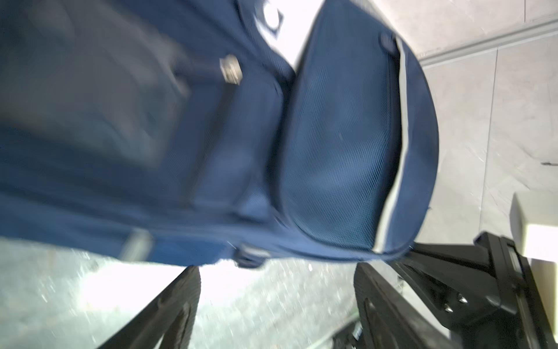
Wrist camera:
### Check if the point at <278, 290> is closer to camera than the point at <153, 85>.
No

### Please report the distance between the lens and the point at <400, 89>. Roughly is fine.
18 centimeters

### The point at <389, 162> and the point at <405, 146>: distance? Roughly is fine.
2 centimeters

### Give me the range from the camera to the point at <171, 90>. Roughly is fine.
14 centimeters

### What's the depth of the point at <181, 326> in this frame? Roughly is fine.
8 centimeters

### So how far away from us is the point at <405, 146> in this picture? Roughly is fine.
17 centimeters

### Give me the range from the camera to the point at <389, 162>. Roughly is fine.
16 centimeters

